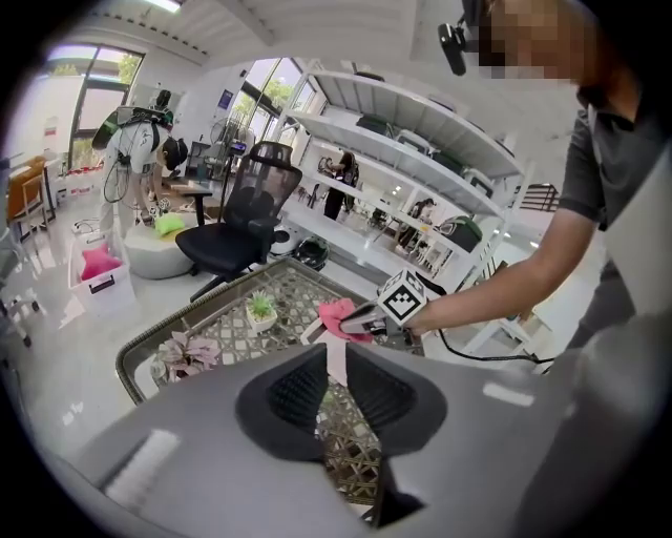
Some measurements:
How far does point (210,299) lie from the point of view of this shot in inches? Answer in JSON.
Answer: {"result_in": 13}
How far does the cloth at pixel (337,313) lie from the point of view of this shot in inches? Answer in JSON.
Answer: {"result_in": 15}
